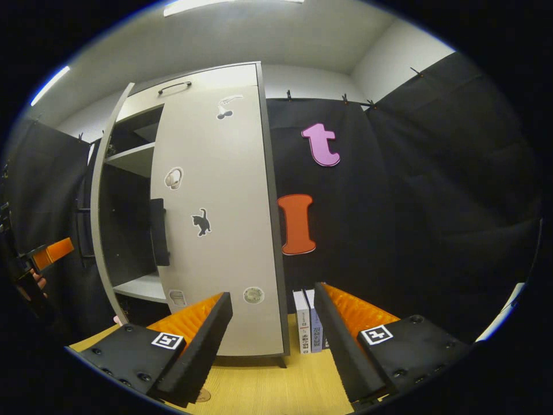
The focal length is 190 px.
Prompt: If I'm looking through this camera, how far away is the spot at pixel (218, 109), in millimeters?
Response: About 362 millimeters

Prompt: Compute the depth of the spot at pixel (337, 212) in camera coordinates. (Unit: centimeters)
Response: About 84.5 centimeters

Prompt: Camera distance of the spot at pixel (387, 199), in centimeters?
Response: About 85.8 centimeters

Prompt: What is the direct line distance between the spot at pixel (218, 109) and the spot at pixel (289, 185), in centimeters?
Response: About 54.0 centimeters

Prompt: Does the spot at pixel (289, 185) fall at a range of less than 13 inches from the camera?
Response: Nope

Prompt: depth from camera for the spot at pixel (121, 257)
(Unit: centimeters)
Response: About 42.7 centimeters

